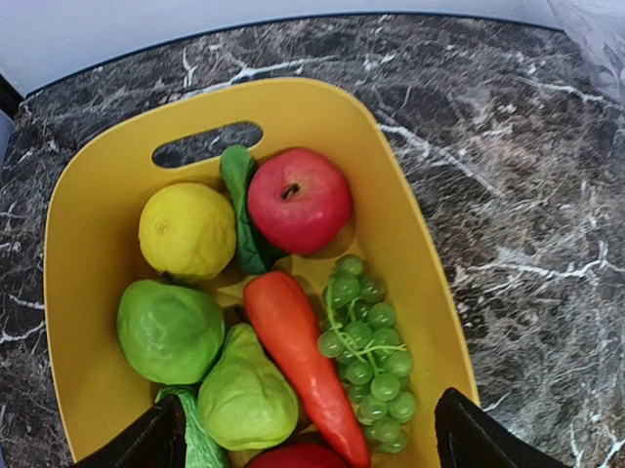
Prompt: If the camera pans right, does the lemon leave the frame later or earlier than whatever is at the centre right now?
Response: Earlier

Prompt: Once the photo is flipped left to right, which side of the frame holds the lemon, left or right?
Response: Right

